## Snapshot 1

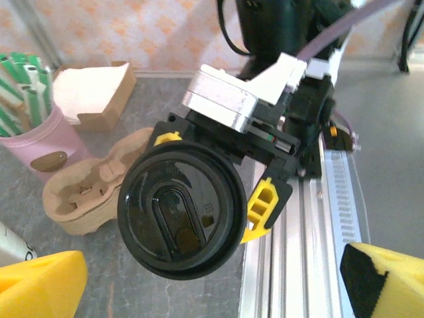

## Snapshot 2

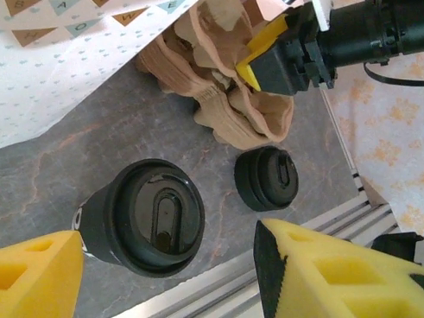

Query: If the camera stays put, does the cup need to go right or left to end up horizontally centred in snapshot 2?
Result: right
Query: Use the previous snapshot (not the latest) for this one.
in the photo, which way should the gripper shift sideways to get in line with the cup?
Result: left
